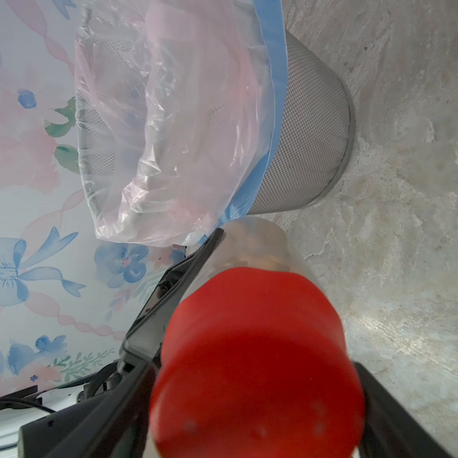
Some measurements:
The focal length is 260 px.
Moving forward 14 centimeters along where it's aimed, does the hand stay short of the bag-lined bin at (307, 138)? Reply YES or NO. YES
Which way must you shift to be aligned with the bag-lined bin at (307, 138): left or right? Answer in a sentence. Compared with the jaws, the bag-lined bin at (307, 138) is off to the right.
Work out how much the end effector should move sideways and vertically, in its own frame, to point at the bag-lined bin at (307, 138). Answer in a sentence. The in-plane displacement from the gripper axis to the bag-lined bin at (307, 138) amounts to 5.7 centimeters to the right and 4.5 centimeters up.
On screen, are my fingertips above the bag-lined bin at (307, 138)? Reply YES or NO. NO.
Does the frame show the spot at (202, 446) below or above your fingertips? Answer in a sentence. The spot at (202, 446) appears below the fingertips in the frame.
